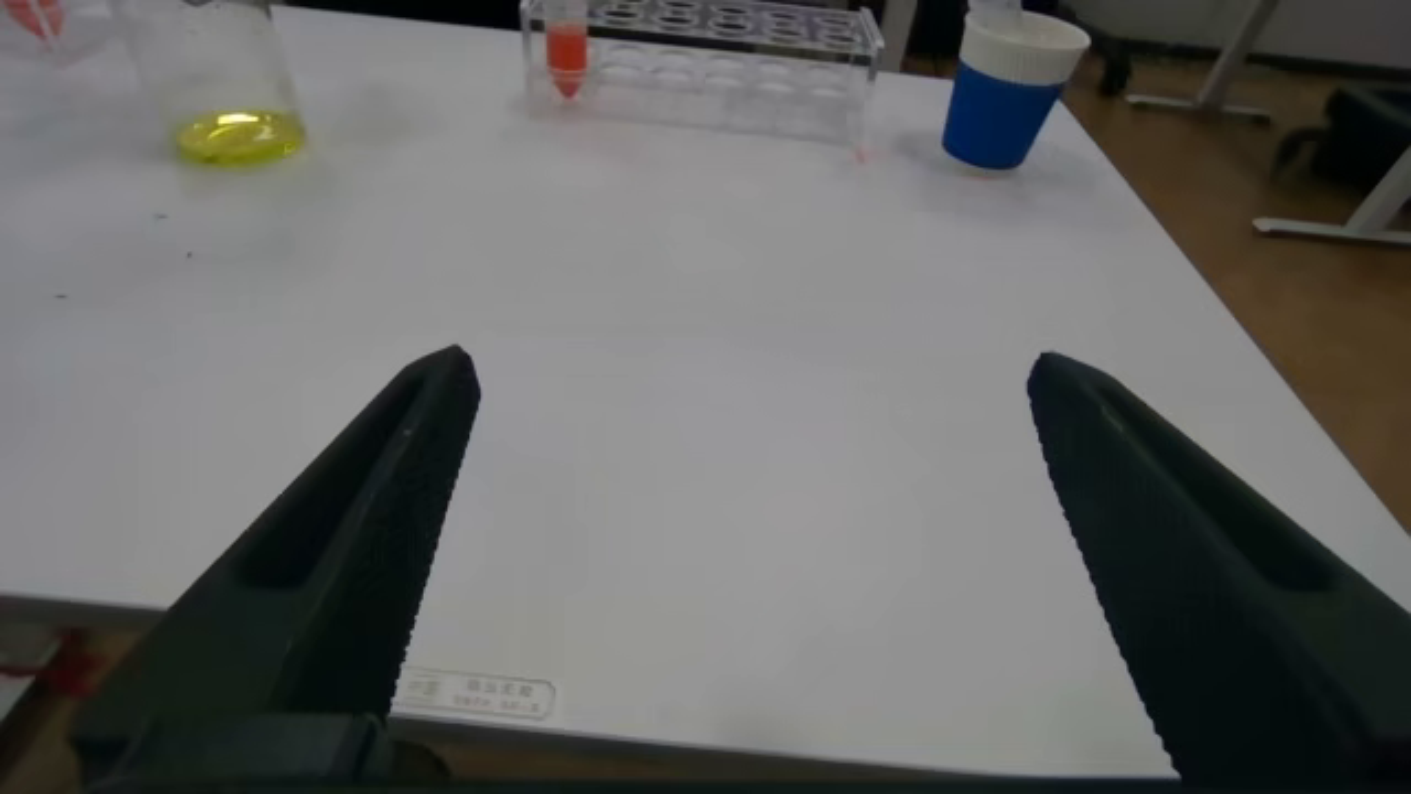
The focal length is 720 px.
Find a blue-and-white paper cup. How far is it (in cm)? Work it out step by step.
Pixel: (1017, 62)
Endpoints: (956, 80), (1053, 99)
Size in the image = √((1053 − 956)² + (99 − 80)²) = 99 px
True size ≈ 6.2 cm
Distance = focal length × true size ÷ size in the image = 720 × 6.2 ÷ 99 = 45.1 cm
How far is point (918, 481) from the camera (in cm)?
29.2
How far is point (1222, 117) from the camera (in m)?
2.638
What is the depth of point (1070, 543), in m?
0.274
